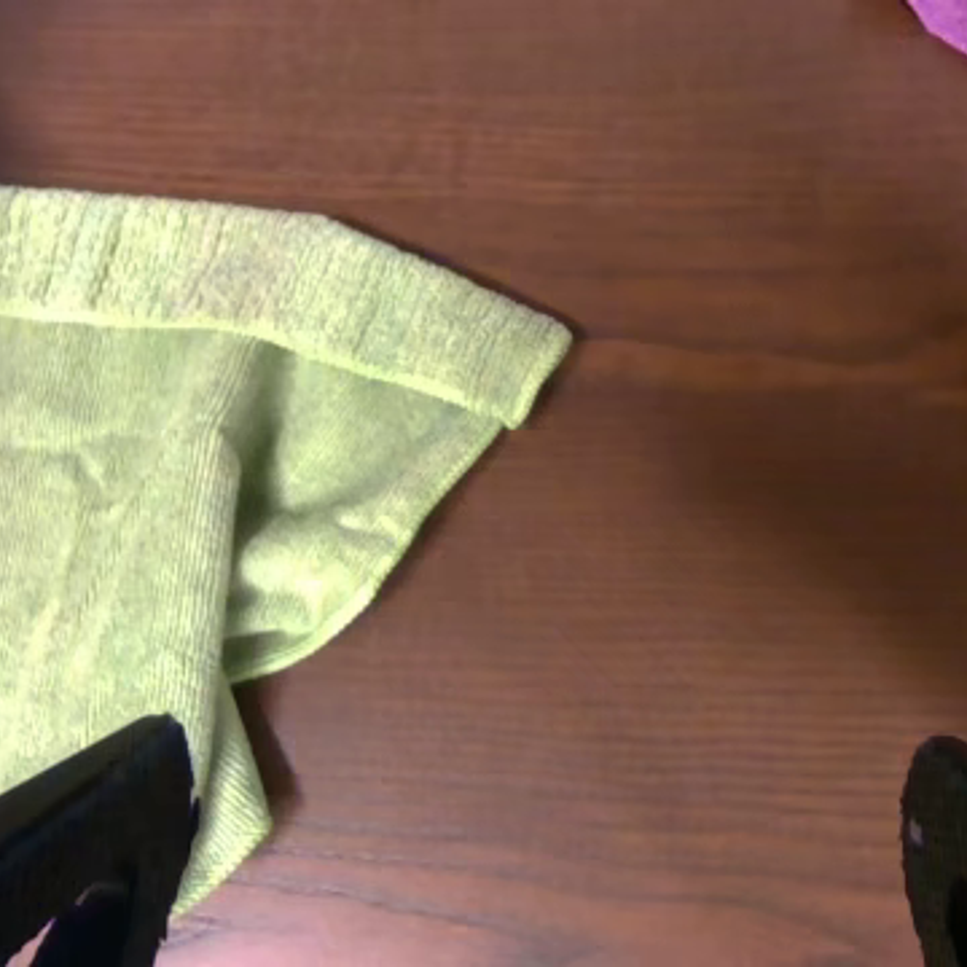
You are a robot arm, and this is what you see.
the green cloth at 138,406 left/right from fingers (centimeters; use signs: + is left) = 14.6
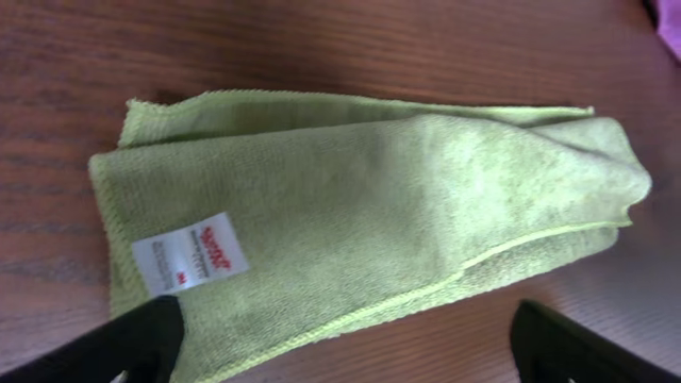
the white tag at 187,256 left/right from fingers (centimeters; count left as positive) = 5.3
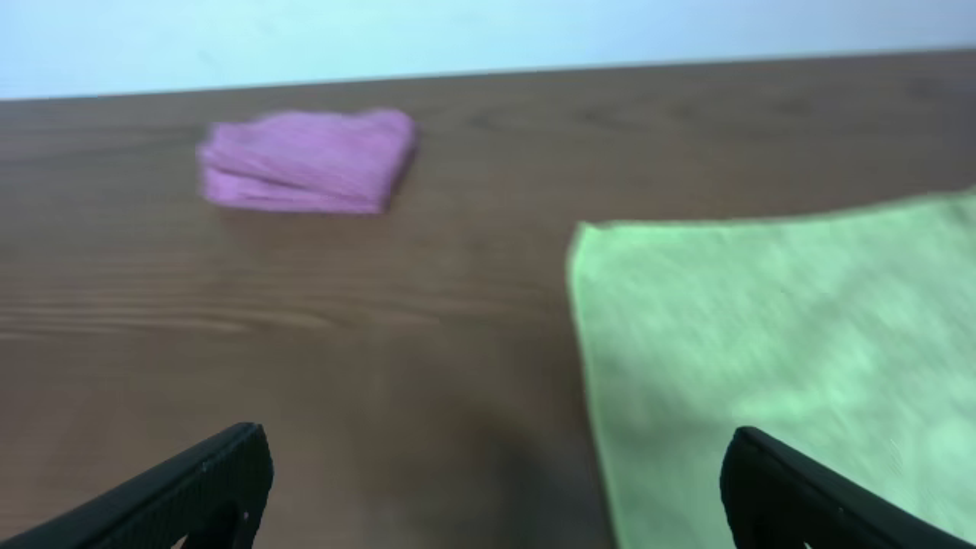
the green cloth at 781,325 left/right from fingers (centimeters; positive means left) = -18.4
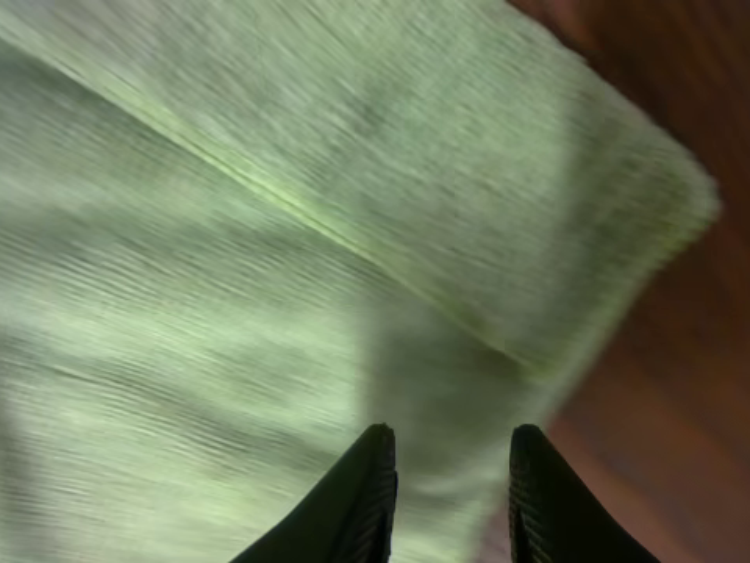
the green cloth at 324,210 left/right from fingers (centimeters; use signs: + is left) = 2.5
